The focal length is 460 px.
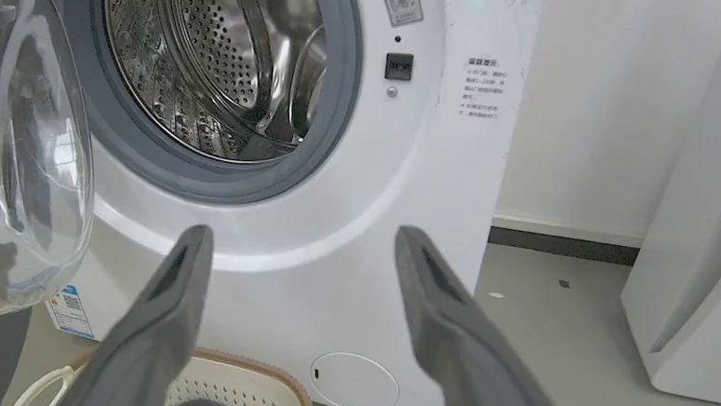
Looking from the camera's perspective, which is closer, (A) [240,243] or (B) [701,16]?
(A) [240,243]

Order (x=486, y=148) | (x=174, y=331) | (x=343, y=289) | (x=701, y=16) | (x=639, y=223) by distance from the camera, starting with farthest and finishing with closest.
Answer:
(x=639, y=223)
(x=701, y=16)
(x=343, y=289)
(x=486, y=148)
(x=174, y=331)

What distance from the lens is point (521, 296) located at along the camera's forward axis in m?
0.896

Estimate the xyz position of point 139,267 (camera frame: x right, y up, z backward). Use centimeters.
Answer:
(-28.5, -8.3, -55.9)

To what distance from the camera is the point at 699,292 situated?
2.143 feet

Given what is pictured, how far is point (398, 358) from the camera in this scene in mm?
540

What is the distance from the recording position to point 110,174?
0.519 metres

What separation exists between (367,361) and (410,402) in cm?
8.1

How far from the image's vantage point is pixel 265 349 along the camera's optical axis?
58.3 centimetres

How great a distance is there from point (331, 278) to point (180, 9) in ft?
1.944

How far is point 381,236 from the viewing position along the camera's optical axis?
1.514 feet

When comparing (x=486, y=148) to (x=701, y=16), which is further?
(x=701, y=16)

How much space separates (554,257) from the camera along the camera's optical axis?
1.009 m

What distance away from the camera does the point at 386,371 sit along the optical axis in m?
0.555

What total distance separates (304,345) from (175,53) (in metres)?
0.574

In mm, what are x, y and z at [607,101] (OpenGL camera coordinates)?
(418, 172, -843)

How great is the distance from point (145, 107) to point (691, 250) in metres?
0.741

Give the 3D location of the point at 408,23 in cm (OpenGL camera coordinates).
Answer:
(3.8, 14.4, -38.2)

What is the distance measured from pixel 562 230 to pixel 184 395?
30.55 inches

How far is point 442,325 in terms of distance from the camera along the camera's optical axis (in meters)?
0.084

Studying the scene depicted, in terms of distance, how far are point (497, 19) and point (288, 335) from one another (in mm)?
410

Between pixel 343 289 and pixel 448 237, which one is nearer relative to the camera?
pixel 448 237

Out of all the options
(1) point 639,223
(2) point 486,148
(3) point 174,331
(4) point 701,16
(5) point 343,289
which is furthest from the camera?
(1) point 639,223
